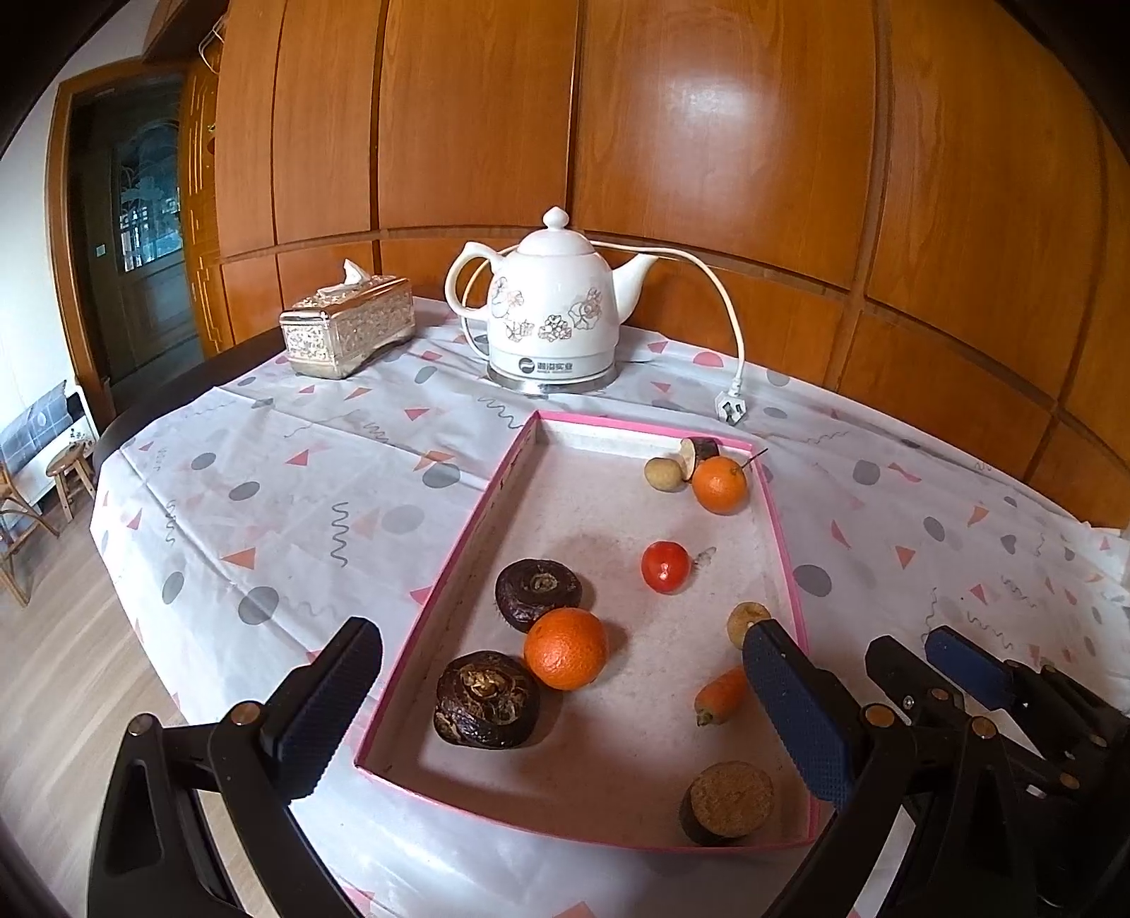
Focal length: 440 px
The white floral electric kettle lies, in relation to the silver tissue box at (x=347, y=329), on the right side of it in the image.
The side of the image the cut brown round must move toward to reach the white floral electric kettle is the left.
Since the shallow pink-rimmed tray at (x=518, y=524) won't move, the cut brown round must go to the left in the image to meet it.
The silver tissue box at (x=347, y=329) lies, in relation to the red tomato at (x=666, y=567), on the left side of it in the image.
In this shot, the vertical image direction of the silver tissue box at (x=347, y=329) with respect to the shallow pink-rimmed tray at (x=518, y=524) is up.
